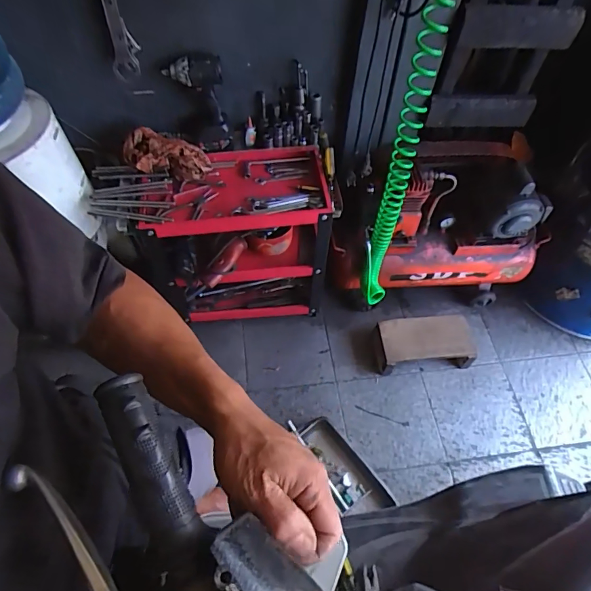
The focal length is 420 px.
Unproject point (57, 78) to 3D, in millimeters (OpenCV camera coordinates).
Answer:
(-586, -535, 1023)

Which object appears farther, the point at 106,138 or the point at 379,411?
the point at 379,411

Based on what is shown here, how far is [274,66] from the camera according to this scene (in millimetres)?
1111

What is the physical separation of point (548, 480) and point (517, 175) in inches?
31.81

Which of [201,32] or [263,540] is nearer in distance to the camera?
[263,540]

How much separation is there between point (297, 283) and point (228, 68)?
2.322ft

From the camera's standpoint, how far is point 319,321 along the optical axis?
1.520 metres

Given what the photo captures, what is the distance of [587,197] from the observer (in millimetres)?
1166

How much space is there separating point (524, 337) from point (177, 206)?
1271 millimetres

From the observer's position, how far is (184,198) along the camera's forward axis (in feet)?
3.652

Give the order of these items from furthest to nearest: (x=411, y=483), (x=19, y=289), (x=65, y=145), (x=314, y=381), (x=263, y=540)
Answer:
(x=314, y=381)
(x=411, y=483)
(x=65, y=145)
(x=19, y=289)
(x=263, y=540)

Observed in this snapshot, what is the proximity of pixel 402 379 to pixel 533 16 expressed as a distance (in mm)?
1042

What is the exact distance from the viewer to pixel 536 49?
1.014 metres

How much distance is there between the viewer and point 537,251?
1.357 meters

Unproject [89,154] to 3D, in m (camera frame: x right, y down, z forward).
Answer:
(-0.580, -0.396, 1.172)

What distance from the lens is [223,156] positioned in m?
1.163

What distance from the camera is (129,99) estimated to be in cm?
106.1

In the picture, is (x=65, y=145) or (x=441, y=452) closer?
(x=65, y=145)

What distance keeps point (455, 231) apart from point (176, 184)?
854mm

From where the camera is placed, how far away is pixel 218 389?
341 mm

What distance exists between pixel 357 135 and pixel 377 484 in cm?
100.8

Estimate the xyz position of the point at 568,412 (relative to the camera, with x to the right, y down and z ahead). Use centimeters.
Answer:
(89.5, 38.2, 136.0)

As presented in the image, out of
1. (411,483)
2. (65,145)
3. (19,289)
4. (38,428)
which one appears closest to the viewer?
(19,289)
